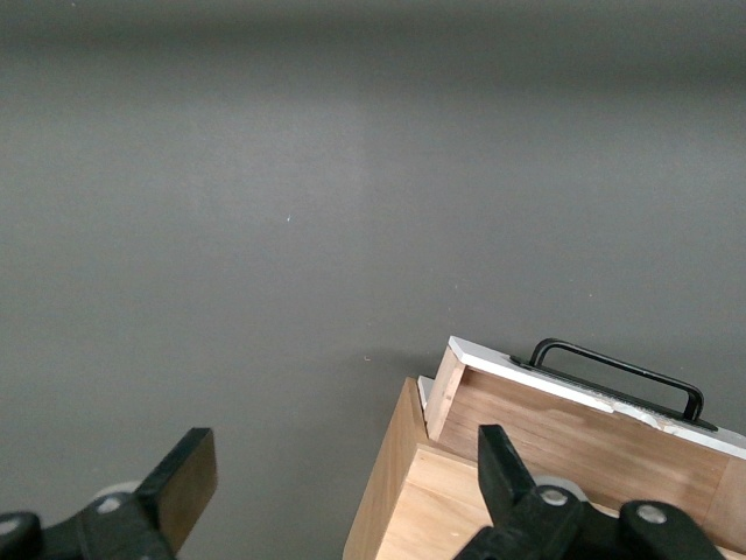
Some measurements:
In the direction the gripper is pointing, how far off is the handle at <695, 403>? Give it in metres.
Looks like 0.26 m.

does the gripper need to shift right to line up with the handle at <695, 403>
Yes.

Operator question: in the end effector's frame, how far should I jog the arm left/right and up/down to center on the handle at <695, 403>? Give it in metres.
Move 0.31 m to the right and 0.07 m down.

